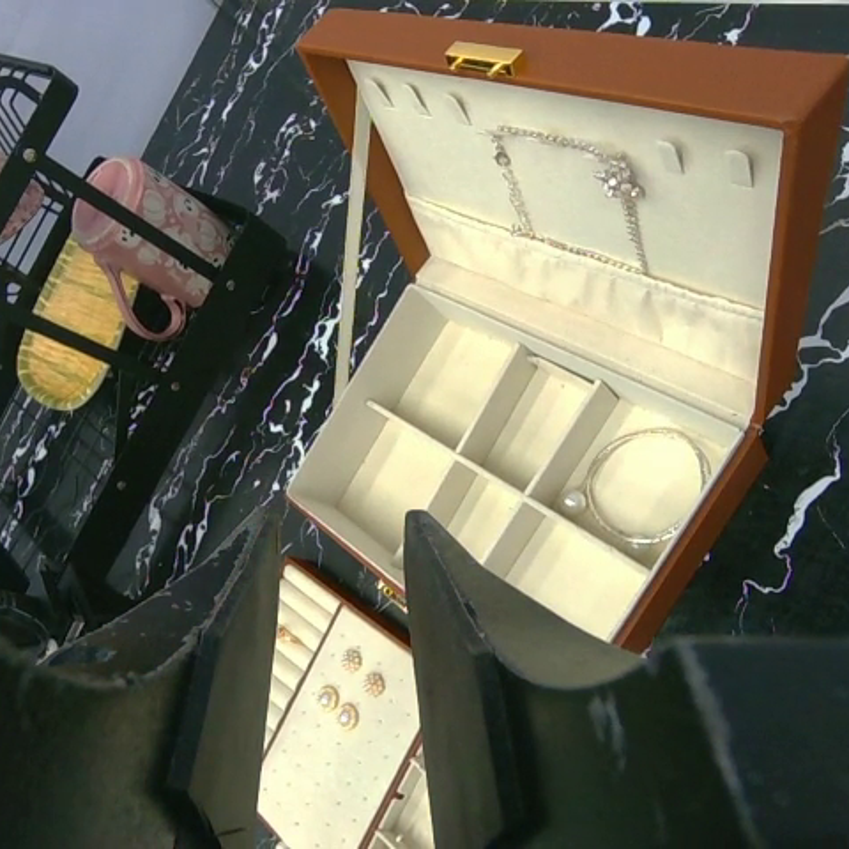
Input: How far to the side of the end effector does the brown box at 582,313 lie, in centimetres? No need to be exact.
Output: 13 centimetres to the right.
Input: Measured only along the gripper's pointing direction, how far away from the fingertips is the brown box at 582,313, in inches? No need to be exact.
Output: Approx. 8 inches.
